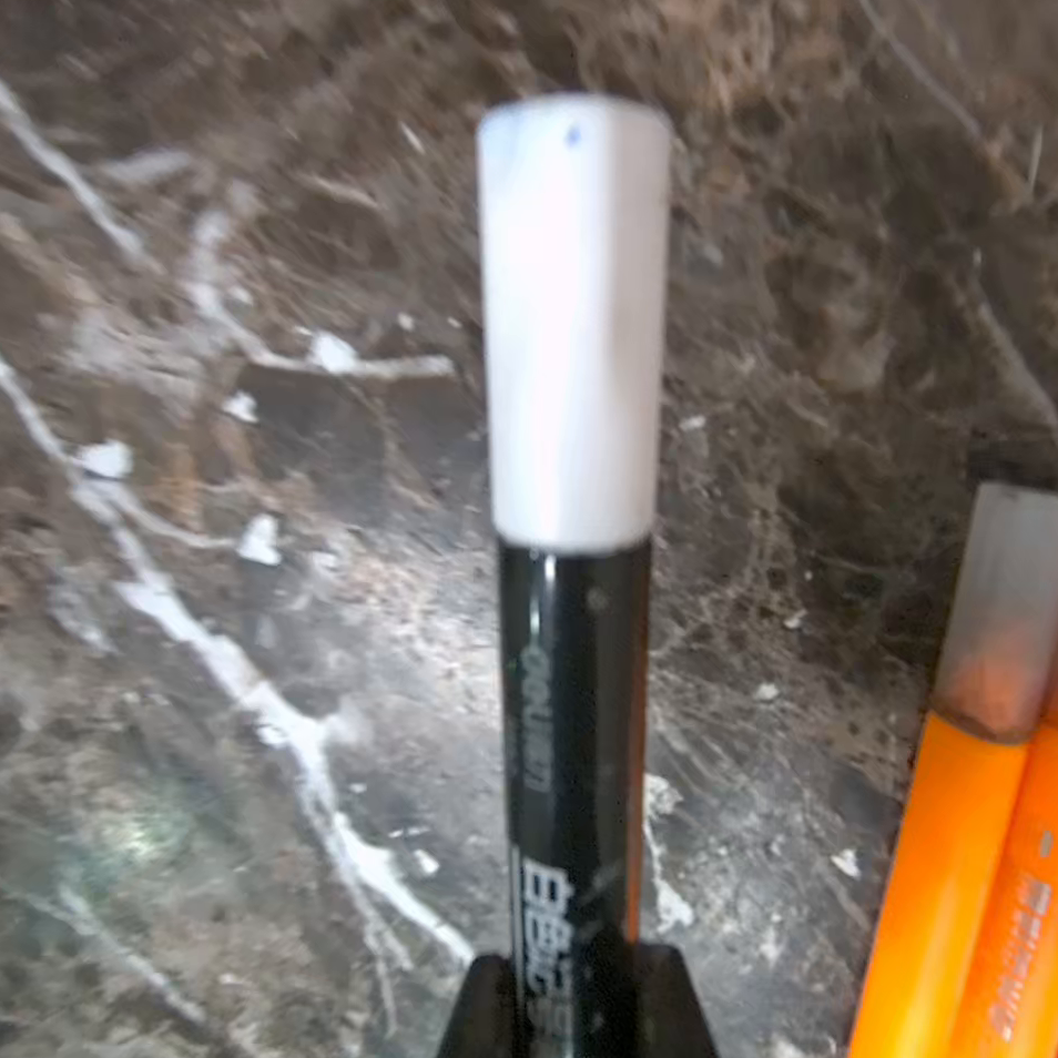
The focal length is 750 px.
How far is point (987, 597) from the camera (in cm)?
11.4
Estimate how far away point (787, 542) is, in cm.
12.9
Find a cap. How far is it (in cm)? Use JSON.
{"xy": [1026, 525], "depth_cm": 11.1}
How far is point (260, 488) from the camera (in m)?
0.151
